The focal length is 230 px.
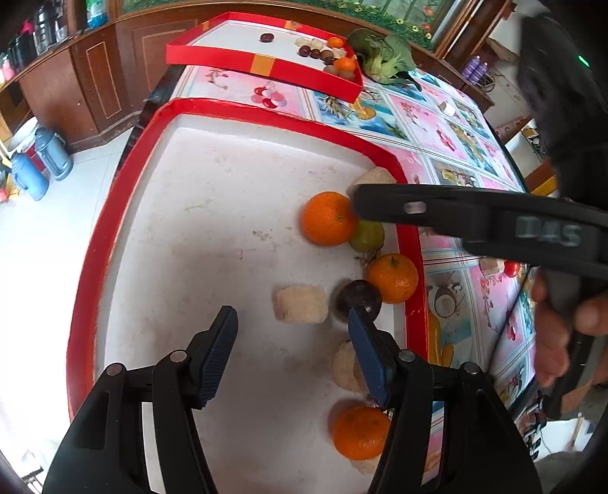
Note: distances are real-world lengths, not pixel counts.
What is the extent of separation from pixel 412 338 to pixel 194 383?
140 millimetres

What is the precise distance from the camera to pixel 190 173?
152 millimetres

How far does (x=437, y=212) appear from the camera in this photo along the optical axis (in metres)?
0.073

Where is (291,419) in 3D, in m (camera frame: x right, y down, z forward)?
(0.000, 0.100, 0.112)

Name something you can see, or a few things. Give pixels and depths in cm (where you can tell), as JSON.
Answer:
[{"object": "pale peeled chunk", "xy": [300, 304], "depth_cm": 11.9}, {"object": "dark purple fruit", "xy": [357, 300]}]

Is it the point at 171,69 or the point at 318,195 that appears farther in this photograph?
the point at 171,69

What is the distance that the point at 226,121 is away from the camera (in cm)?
16.3

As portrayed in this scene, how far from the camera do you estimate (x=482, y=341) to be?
0.568 ft

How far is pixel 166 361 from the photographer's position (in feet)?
0.222

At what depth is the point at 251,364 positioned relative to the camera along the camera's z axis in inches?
4.69

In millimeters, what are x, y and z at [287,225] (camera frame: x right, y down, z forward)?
(-3, -16, 158)

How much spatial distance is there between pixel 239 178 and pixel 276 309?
0.312 ft

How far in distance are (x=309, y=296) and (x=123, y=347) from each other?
4.41 inches

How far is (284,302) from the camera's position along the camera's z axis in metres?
0.123

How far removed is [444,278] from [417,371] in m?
0.163

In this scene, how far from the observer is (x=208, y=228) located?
0.141m

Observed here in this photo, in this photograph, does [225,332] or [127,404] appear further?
[225,332]

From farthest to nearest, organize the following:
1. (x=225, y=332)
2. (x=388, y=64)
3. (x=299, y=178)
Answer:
(x=388, y=64), (x=299, y=178), (x=225, y=332)
